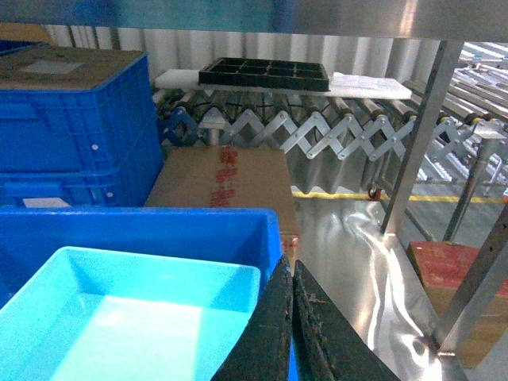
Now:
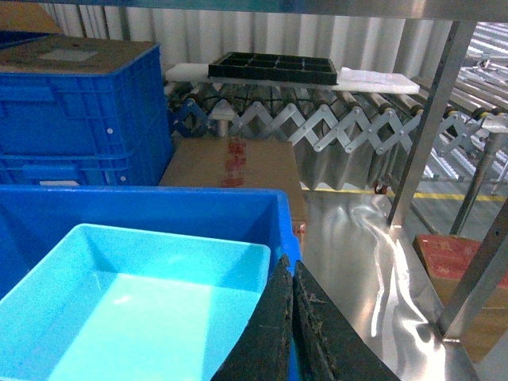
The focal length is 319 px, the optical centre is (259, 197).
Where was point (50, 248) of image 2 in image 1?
[33, 271]
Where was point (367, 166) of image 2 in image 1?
[360, 170]
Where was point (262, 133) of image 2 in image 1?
[254, 141]
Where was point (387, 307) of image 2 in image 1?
[383, 320]
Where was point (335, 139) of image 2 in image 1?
[327, 146]
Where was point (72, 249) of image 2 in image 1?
[55, 274]
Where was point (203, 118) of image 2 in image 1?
[194, 127]
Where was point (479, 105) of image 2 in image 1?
[470, 111]
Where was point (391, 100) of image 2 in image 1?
[384, 105]
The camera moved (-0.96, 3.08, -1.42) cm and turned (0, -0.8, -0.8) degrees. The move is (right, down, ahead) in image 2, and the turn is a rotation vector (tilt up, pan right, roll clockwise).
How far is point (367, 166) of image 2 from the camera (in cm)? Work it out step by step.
Match in image 1: (360, 170)
Lens distortion: small
Corrected for the turn = (360, 170) rotated by (0, 0.8, 0.8) degrees = (365, 171)
Shift in y = 171 - 166 = 5 px, too small to triangulate
Depth by eye ~ 184.9 cm
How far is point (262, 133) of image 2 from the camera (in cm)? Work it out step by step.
Match in image 1: (254, 141)
Lens distortion: small
Corrected for the turn = (254, 141) rotated by (0, 0.8, 0.8) degrees = (259, 141)
Shift in y = 141 - 133 = 8 px, too small to triangulate
Depth by eye ~ 112.0 cm
